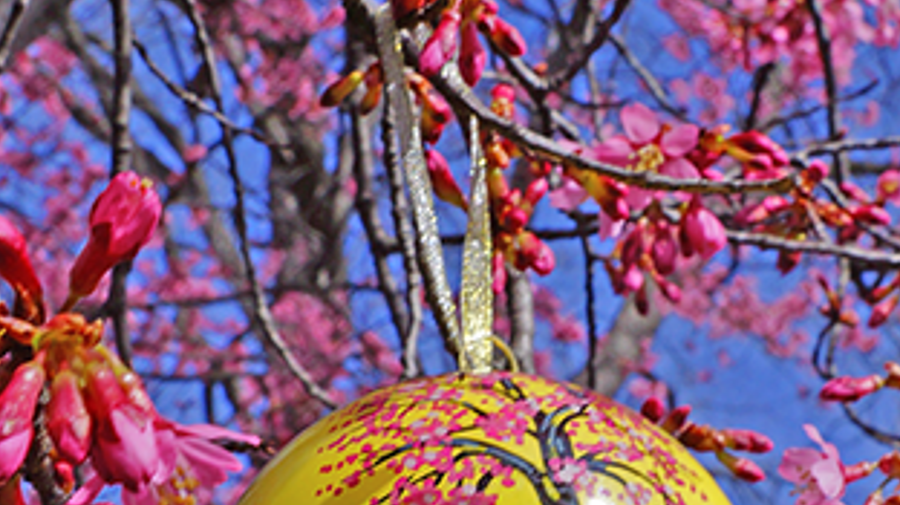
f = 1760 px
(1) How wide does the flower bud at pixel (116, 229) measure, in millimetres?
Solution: 8 mm
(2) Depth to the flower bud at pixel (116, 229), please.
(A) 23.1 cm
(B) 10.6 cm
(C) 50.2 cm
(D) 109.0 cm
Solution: A
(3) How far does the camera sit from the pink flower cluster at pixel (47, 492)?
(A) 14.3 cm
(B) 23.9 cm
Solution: B
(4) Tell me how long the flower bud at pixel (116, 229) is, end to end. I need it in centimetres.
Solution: 1.8 cm
